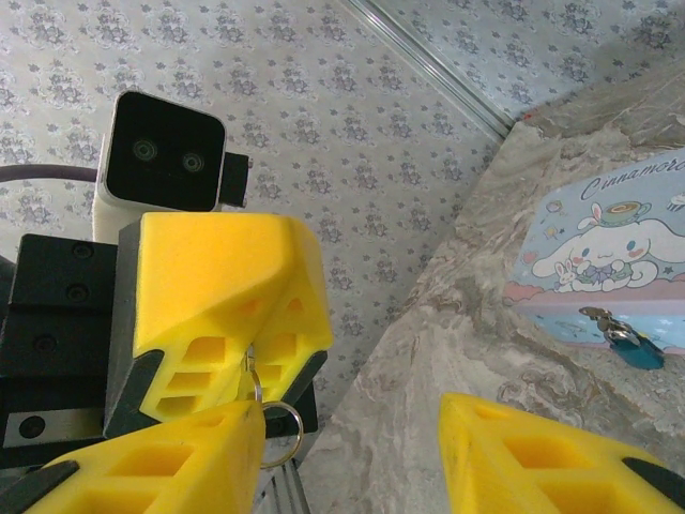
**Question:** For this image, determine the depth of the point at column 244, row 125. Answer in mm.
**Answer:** Approximately 669 millimetres.

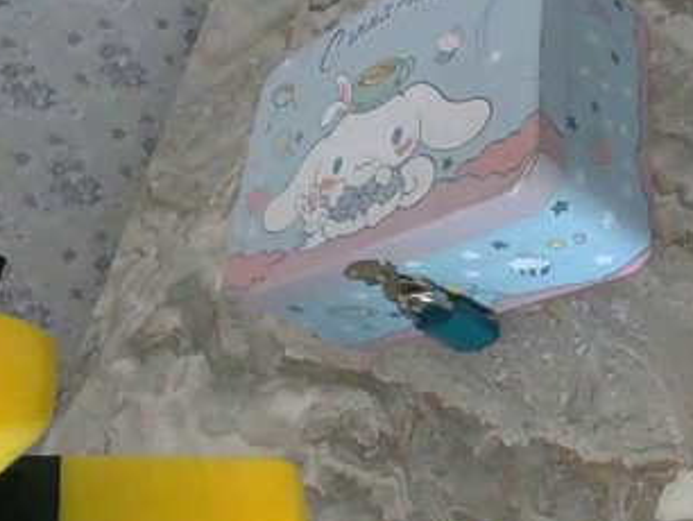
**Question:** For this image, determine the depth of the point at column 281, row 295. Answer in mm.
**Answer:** Approximately 368 millimetres.

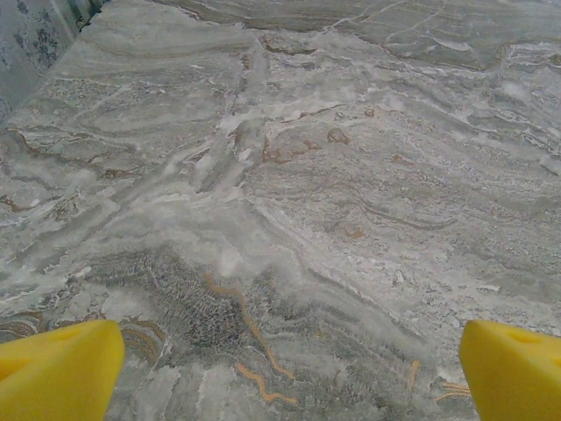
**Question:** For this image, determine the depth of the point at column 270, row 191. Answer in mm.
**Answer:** Approximately 194 millimetres.

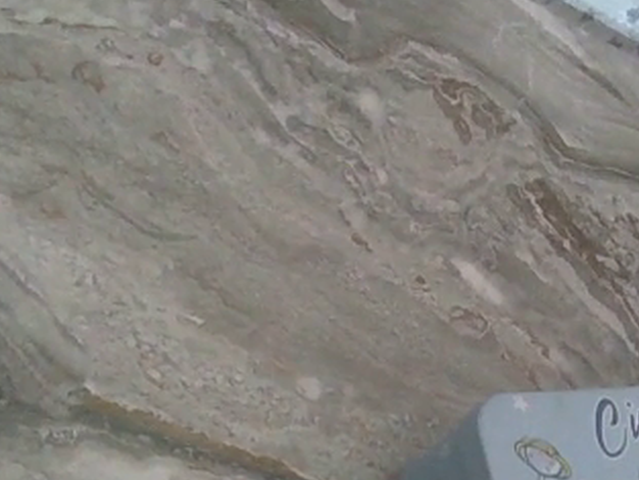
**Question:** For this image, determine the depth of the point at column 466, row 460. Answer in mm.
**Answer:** Approximately 260 millimetres.

